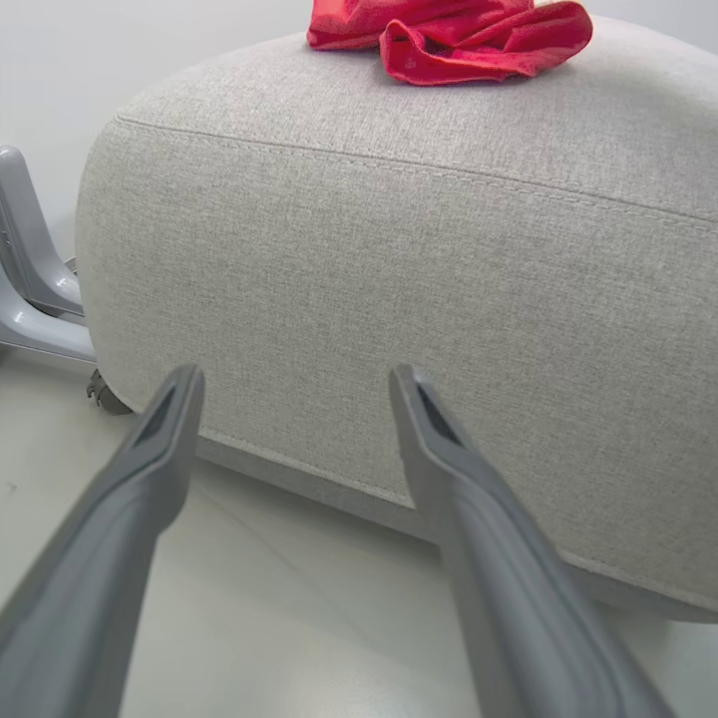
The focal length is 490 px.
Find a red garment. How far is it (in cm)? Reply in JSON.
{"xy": [452, 41], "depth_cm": 27.3}
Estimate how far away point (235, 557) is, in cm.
42.1
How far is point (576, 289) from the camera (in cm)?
21.8
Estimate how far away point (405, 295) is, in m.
0.246
